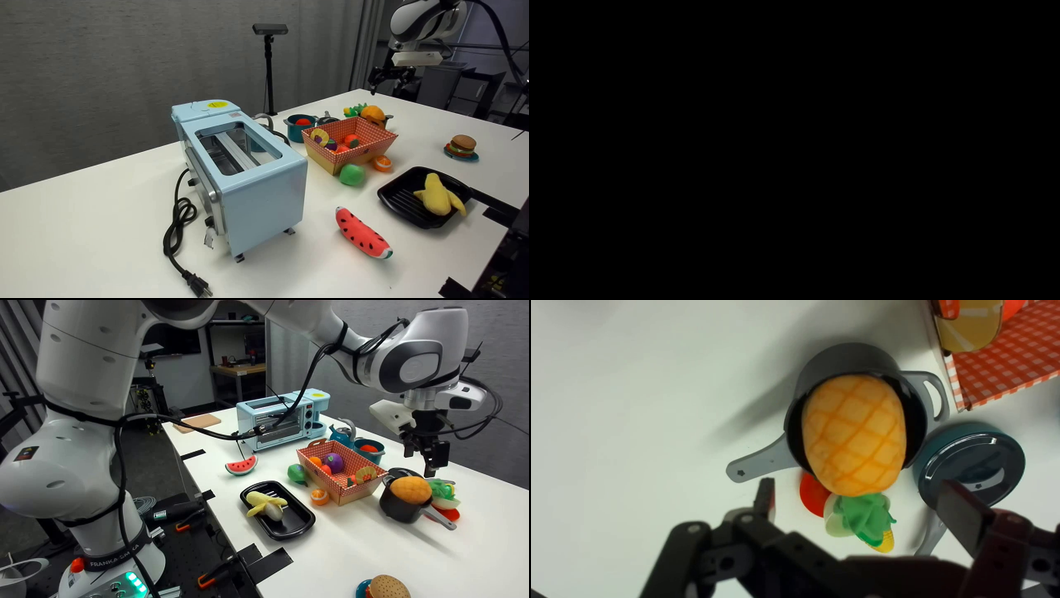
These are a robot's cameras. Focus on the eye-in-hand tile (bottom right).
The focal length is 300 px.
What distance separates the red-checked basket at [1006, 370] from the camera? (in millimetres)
224 millimeters

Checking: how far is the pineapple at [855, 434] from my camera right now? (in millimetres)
210 millimeters

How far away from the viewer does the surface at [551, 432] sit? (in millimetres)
344 millimeters

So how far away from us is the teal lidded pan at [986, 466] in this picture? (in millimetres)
330 millimeters

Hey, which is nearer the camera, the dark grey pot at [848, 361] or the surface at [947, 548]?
the dark grey pot at [848, 361]

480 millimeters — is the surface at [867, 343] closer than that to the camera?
yes

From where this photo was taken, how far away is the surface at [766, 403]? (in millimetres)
328 millimeters

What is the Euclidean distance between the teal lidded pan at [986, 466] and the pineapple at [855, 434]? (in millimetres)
206 millimeters

